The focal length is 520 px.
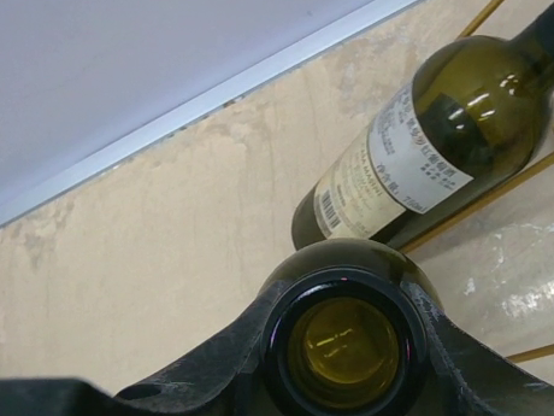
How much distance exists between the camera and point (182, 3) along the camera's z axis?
42.7cm

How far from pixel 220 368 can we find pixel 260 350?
0.51 inches

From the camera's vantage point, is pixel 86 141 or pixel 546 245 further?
pixel 86 141

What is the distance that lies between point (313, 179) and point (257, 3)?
0.153 metres

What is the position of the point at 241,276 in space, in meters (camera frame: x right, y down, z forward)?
(-0.029, 0.060, 0.461)

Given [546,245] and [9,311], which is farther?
[9,311]

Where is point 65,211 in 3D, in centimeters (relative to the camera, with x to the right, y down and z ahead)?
(-20.6, 0.4, 55.0)

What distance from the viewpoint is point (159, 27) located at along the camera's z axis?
1.458 ft

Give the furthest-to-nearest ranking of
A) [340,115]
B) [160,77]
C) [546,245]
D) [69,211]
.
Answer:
[69,211]
[160,77]
[340,115]
[546,245]

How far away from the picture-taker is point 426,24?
1.457 ft

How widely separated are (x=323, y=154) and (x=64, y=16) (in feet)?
0.719

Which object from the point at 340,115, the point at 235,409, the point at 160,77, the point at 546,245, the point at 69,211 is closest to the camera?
the point at 235,409

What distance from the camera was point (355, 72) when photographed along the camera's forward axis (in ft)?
1.511

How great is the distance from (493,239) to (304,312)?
32.0 centimetres

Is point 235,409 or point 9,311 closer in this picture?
point 235,409

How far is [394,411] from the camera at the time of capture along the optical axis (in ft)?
0.328

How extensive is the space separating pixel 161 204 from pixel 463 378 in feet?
1.473

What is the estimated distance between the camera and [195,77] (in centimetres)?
51.3

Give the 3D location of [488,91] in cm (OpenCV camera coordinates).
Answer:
(9.5, -5.3, 22.7)

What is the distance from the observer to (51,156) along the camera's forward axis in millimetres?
557

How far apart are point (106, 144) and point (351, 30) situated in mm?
267

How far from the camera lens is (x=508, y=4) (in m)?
0.420

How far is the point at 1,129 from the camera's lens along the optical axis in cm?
49.9
